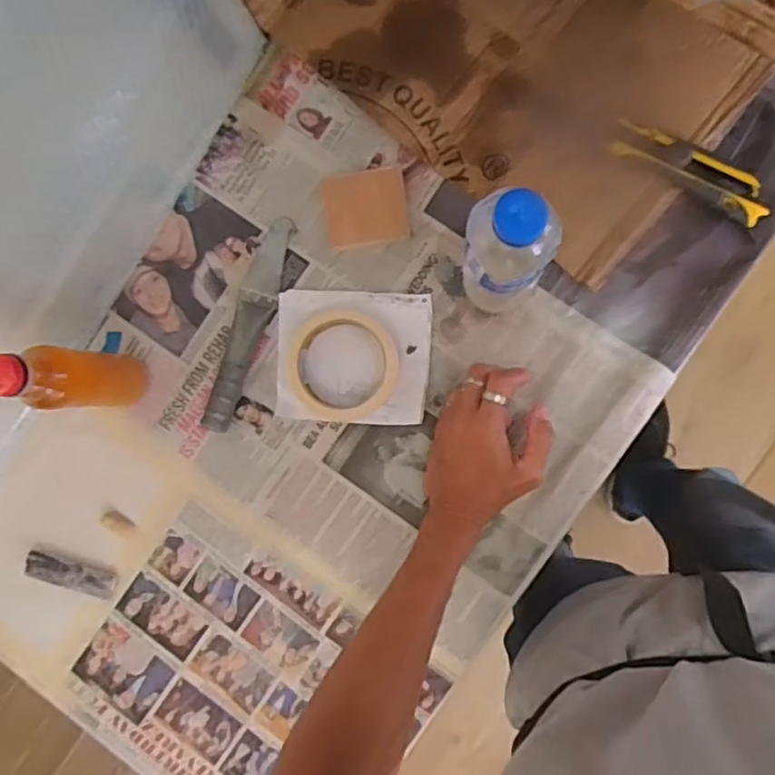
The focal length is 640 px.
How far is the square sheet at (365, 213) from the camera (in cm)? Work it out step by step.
Edges: (323, 214), (408, 202)
True size across the line of sight ≈ 7.7 cm
Size in the image = √((408 − 323)² + (214 − 202)²) = 86 px
Depth = focal length × true size / size in the image = 640 × 7.7 / 86 = 57.3 cm
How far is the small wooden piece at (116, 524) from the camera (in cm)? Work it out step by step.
Edges: (103, 513), (133, 533)
True size across the line of sight ≈ 3.4 cm
Size in the image = √((133 − 103)² + (533 − 513)²) = 36 px
Depth = focal length × true size / size in the image = 640 × 3.4 / 36 = 60.4 cm
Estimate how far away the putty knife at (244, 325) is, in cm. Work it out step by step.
Edges: (281, 217), (219, 432)
True size across the line of sight ≈ 20.4 cm
Size in the image = √((281 − 219)² + (432 − 217)²) = 224 px
Depth = focal length × true size / size in the image = 640 × 20.4 / 224 = 58.3 cm
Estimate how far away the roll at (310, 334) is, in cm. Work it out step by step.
Edges: (284, 365), (399, 365)
True size across the line of sight ≈ 10.3 cm
Size in the image = 399 − 284 = 115 px
Depth = focal length × true size / size in the image = 640 × 10.3 / 115 = 57.3 cm
